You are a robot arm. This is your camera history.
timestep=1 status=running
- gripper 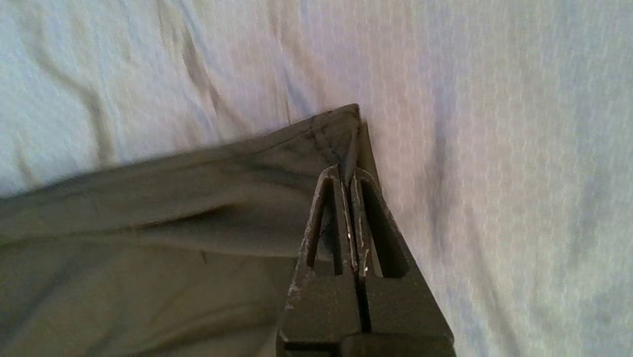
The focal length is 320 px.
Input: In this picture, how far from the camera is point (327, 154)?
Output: 0.167 m
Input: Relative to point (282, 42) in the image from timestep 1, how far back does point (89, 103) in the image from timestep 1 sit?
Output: 0.029 m
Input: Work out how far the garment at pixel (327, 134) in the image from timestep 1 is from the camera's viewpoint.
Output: 0.168 m
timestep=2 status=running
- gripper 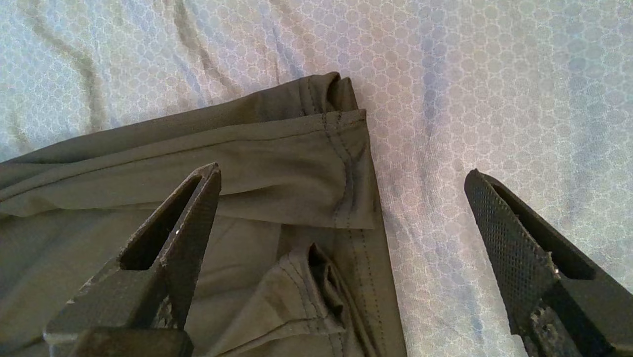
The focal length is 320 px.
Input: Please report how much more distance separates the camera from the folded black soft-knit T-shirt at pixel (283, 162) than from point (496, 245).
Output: 0.087 m
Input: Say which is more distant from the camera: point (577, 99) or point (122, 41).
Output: point (122, 41)
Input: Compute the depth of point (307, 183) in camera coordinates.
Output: 0.172 m
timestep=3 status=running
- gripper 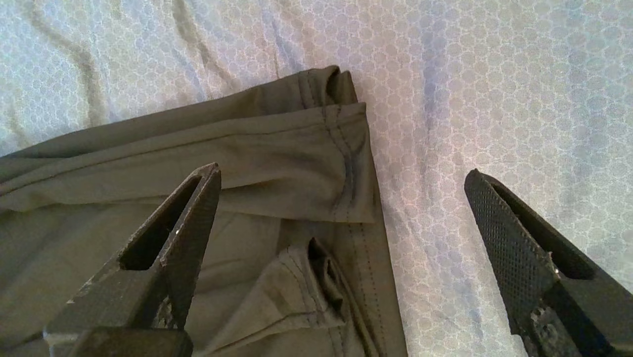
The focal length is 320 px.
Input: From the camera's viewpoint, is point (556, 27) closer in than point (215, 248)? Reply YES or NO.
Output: YES
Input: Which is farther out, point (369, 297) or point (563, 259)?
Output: point (369, 297)
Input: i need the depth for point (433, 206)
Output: 0.164 m
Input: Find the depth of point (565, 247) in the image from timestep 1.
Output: 0.160 m
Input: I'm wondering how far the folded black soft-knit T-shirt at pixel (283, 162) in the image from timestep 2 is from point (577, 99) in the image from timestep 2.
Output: 0.150 m
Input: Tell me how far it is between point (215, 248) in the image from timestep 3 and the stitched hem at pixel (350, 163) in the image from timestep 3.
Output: 0.097 m
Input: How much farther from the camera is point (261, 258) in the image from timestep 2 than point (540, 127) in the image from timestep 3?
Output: 0.032 m
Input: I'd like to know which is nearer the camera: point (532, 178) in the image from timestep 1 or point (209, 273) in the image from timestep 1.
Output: point (532, 178) in the image from timestep 1
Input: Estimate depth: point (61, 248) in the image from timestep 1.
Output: 0.207 m
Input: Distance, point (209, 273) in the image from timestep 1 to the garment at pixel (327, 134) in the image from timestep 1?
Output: 0.108 m
